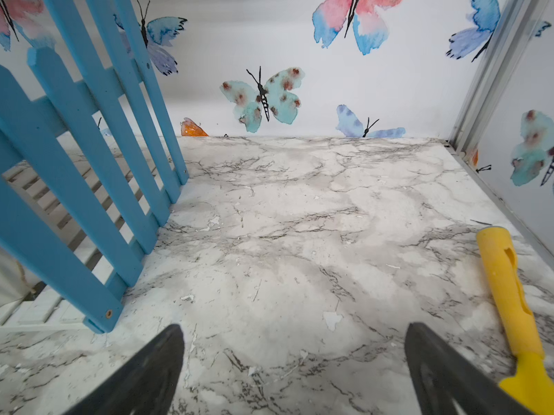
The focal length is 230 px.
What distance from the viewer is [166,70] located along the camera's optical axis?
42.2cm

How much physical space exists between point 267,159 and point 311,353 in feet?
0.892

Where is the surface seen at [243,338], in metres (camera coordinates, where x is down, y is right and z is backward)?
(0.096, -0.025, -0.184)

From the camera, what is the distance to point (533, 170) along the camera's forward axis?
29.9 centimetres

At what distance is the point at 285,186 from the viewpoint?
322 millimetres

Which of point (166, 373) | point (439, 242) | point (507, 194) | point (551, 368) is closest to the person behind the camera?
point (166, 373)

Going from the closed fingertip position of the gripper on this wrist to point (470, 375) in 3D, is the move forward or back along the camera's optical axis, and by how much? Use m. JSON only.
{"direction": "back", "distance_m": 0.030}

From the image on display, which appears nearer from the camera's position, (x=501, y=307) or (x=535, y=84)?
(x=501, y=307)

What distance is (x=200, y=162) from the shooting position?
37.9 centimetres

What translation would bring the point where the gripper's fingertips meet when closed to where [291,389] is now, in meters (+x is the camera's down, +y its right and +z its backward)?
(0.065, 0.004, -0.063)

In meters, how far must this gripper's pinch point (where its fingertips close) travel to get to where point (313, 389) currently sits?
0.092

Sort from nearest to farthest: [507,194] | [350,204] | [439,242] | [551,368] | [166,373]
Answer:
[166,373]
[551,368]
[439,242]
[350,204]
[507,194]

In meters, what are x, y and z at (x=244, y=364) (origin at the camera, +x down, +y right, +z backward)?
(0.107, -0.023, -0.171)

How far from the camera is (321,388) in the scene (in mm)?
158

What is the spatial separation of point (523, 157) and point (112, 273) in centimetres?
52.3

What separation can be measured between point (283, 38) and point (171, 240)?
0.333m

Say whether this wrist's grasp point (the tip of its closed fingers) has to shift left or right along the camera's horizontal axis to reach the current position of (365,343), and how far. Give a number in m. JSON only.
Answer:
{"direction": "right", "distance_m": 0.062}

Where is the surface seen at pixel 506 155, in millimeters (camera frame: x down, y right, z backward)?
(-75, 356, -340)

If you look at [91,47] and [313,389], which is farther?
[91,47]

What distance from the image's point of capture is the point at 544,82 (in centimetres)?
28.9

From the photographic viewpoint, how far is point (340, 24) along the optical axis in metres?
0.352

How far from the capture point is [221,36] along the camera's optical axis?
1.249 ft

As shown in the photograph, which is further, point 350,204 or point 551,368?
point 350,204

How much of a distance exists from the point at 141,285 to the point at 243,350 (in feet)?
0.379

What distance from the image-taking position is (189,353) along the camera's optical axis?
0.179 m

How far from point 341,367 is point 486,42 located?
1.562 feet

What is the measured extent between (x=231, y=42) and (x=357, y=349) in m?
0.433
